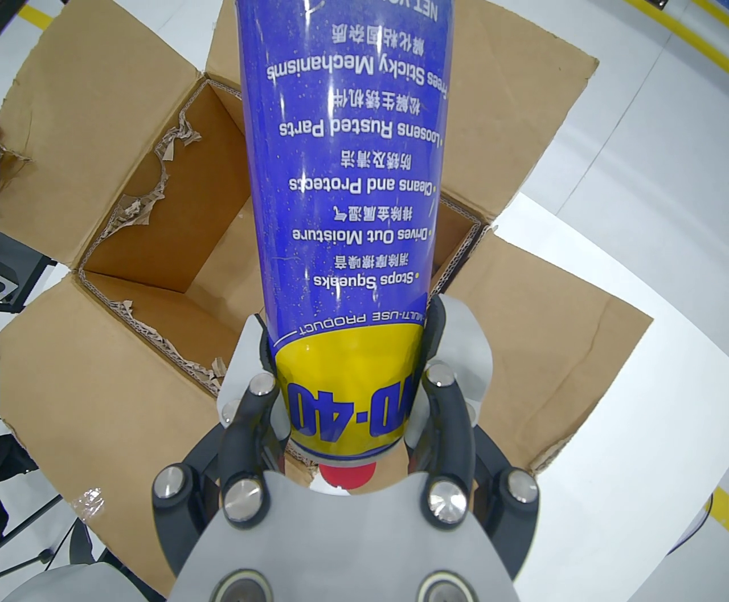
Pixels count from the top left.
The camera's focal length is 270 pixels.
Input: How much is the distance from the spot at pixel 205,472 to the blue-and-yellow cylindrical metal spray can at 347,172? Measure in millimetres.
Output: 89 mm
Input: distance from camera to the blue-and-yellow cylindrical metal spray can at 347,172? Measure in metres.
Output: 0.068 m
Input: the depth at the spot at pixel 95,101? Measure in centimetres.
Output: 22.0 cm
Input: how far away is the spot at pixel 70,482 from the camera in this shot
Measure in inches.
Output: 7.8 in
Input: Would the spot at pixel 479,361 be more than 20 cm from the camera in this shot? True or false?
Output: false
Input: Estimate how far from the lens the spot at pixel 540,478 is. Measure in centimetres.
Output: 33.3 cm
